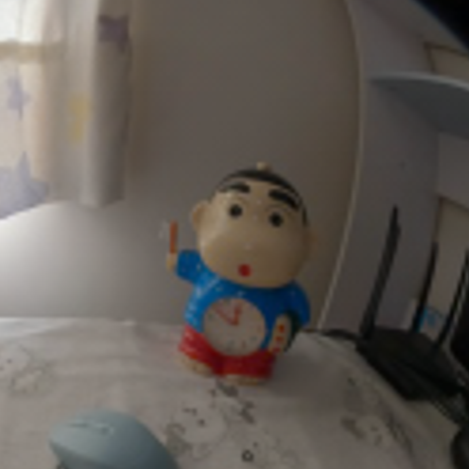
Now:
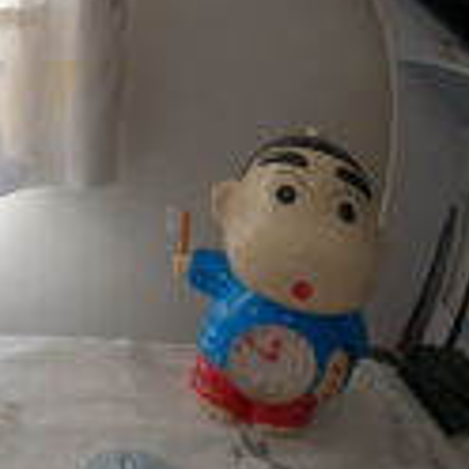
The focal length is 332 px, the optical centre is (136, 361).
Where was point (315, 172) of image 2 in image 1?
[254, 195]
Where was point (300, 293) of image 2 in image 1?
[243, 271]
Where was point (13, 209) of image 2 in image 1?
[35, 221]
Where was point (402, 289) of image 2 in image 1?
[372, 285]
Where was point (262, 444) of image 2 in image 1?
[232, 388]
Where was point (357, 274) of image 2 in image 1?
[284, 258]
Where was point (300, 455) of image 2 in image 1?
[262, 398]
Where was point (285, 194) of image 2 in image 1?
[236, 210]
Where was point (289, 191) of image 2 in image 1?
[238, 208]
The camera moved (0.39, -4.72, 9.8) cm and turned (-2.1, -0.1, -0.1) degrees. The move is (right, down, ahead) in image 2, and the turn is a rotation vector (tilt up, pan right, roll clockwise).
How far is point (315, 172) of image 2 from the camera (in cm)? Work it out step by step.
In image 1: (254, 195)
Lens distortion: too large to triangulate
Estimated depth: about 13.6 cm
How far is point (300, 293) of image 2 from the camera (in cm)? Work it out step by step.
In image 1: (243, 271)
Lens distortion: too large to triangulate
Estimated depth: about 15.7 cm
